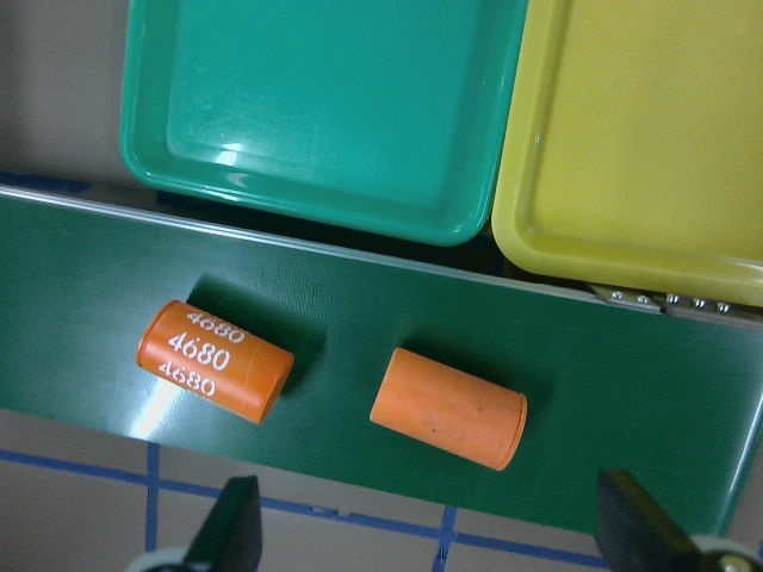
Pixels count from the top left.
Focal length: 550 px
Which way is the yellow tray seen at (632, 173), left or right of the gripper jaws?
Right.

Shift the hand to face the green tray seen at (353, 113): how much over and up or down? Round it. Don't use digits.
Left three centimetres / up fifteen centimetres.

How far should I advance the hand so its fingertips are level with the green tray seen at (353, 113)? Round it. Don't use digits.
Twenty-three centimetres.

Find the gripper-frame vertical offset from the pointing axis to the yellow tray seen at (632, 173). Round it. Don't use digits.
Up eleven centimetres.

